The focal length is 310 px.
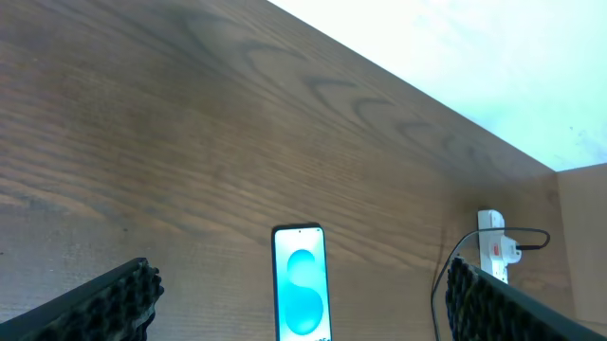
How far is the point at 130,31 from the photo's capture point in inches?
13.42

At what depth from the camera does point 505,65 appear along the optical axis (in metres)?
0.531

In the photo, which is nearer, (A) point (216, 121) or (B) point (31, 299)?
(B) point (31, 299)

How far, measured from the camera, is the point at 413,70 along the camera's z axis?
0.568m

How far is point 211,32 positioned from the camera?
394 millimetres

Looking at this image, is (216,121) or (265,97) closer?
(216,121)

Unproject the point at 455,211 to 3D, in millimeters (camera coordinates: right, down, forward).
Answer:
(294, 80, 603)

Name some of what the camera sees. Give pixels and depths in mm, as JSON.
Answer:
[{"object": "white wall", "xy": [455, 57], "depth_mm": 523}]

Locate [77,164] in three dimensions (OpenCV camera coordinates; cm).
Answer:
(-21.8, -0.6, 29.1)

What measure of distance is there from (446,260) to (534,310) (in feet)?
1.807

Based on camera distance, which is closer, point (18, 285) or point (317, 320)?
point (18, 285)

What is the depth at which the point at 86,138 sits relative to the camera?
0.299 metres

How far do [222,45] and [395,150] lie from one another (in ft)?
1.079

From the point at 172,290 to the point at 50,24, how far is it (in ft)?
0.958

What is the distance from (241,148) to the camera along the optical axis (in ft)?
1.265

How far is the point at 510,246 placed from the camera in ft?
1.896

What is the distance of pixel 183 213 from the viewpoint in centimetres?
33.4

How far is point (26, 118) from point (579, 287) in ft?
3.814
